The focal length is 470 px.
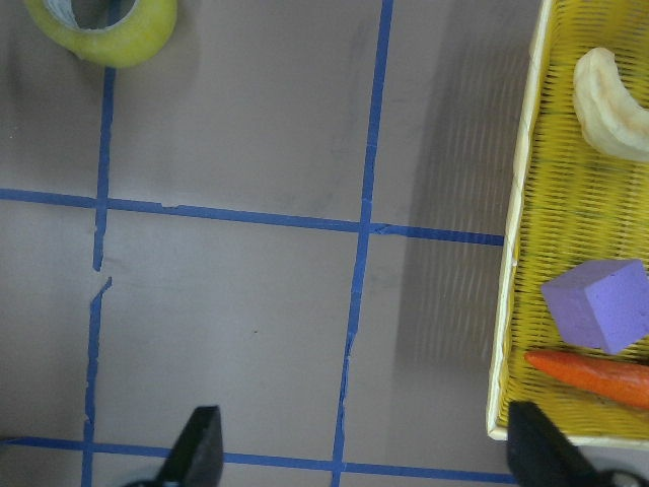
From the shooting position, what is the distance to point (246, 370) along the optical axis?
17.95 inches

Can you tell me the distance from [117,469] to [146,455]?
0.108 ft

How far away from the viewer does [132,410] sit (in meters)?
0.457

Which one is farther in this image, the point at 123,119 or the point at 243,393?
the point at 243,393

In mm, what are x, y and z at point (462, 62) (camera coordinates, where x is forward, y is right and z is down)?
(431, 126, -168)

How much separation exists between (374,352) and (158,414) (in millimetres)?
219

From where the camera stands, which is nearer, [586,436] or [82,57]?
[586,436]

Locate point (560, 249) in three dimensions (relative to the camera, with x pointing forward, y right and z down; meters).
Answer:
(0.444, 0.221, 0.004)

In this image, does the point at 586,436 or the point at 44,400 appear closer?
the point at 586,436

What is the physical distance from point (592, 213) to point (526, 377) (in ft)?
0.550

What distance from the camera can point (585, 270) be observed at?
0.421 metres

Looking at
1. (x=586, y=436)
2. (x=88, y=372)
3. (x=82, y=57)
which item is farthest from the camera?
(x=88, y=372)

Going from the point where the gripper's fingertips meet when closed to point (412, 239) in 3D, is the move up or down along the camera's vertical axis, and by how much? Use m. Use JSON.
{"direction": "up", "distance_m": 0.063}

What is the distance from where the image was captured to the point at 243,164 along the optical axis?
0.436m

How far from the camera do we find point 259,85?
16.89 inches

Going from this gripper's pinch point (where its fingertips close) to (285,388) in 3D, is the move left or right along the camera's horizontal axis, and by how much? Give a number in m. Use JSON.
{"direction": "left", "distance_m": 0.052}

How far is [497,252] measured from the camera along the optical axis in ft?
1.479

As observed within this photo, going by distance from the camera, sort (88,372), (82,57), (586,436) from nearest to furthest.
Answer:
(586,436), (82,57), (88,372)

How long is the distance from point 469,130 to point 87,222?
14.37 inches

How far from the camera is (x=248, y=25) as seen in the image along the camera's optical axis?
0.423m

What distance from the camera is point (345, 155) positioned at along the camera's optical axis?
43.7cm

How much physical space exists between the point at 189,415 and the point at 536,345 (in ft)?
1.122

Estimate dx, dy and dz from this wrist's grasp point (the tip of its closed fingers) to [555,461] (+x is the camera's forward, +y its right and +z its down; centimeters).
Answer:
(-4.5, 4.4, -0.5)

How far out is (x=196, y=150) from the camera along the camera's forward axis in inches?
17.06

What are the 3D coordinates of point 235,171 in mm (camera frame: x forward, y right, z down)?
(436, -83, -68)

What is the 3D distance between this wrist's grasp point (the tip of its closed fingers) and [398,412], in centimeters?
32.7

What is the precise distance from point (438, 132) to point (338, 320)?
200 mm
